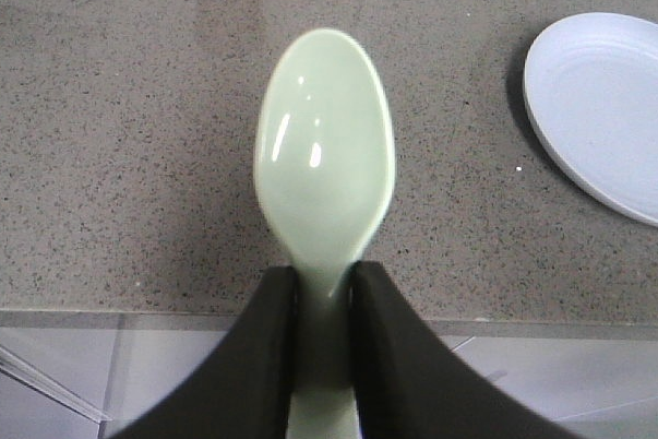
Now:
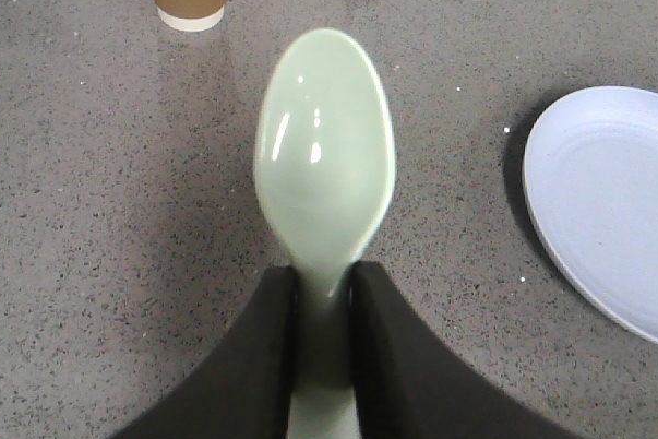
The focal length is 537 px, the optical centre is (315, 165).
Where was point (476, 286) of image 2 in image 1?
[477, 172]
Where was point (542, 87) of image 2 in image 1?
[545, 17]
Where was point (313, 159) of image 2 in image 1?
moved
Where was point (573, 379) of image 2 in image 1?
[560, 248]
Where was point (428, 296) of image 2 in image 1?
[434, 176]
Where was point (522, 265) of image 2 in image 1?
[519, 158]
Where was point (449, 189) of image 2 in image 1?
[456, 95]
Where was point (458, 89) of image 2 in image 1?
[468, 14]
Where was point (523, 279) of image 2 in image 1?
[519, 168]
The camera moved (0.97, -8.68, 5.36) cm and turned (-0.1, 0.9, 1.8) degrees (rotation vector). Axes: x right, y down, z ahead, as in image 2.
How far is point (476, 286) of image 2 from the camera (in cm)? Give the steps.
Same point in image 1: (477, 172)
Lens distortion: small
Corrected for the turn = (477, 172) rotated by (0.1, -0.9, -1.8) degrees = (468, 166)
Parallax in y = 166 - 286 = -120 px
Pixels from centre = 166 - 165 = 1 px
Depth = (focal length * move down - pixels from centre * move ahead) / parallax = (537 * (-8.68) - 1 * 5.36) / (-120) = (-4661.16 - 5.36) / (-120) = -4666.52 / (-120) = 38.9 cm
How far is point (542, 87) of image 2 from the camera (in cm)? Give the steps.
Same point in image 1: (545, 17)
Lens distortion: small
Corrected for the turn = (545, 17) rotated by (0.1, -0.9, -1.8) degrees = (530, 10)
Parallax in y = 10 - 87 = -77 px
Pixels from centre = 10 - 165 = -155 px
Depth = (focal length * move down - pixels from centre * move ahead) / parallax = (537 * (-8.68) - (-155) * 5.36) / (-77) = (-4661.16 - (-830.8)) / (-77) = -3830.36 / (-77) = 49.7 cm
